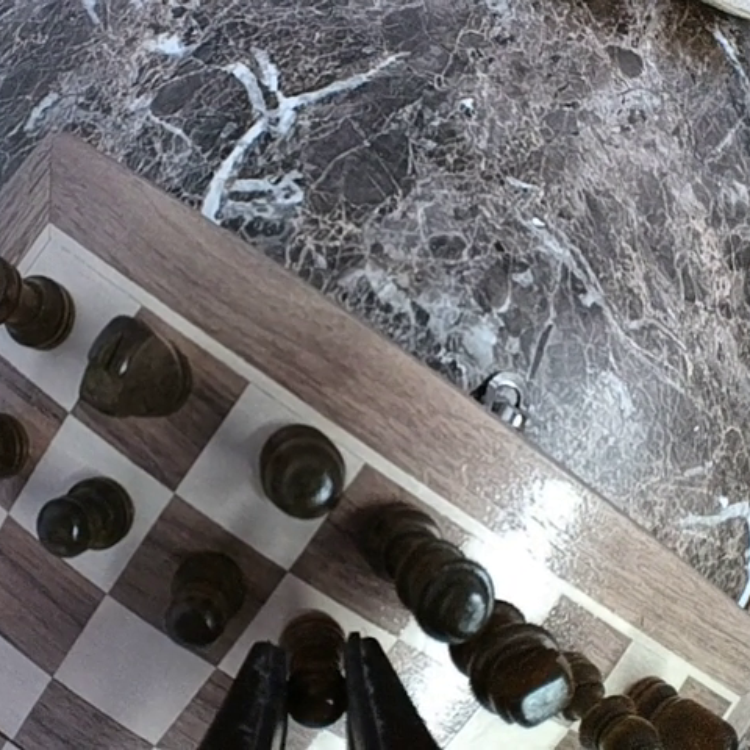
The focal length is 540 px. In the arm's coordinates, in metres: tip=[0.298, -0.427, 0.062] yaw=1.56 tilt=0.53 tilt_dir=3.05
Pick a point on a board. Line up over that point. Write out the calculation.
Board: pixel (333, 357)
Spot straight below the gripper: (312, 634)
Error right in the image ≈ 0.005 m
Error up in the image ≈ 0.060 m
Image right, in the arm's axes = (cos(yaw), sin(yaw)) = (cos(1.56), sin(1.56)) = (0.011, 1.000)
Image up, in the arm's axes = (-sin(yaw), cos(yaw)) = (-1.000, 0.011)
Move = error right · image right + error up · image up = 0.005 · (0.011, 1.000) + 0.060 · (-1.000, 0.011) = (-0.060, 0.006) m
Target = tip + move = (0.298, -0.427) + (-0.060, 0.006) = (0.238, -0.421) m
Length of the move = √((-0.060)² + 0.006²) = 0.060 m
Lined up before the move (within 0.02 m)? 0.060 ≥ 0.02, so no
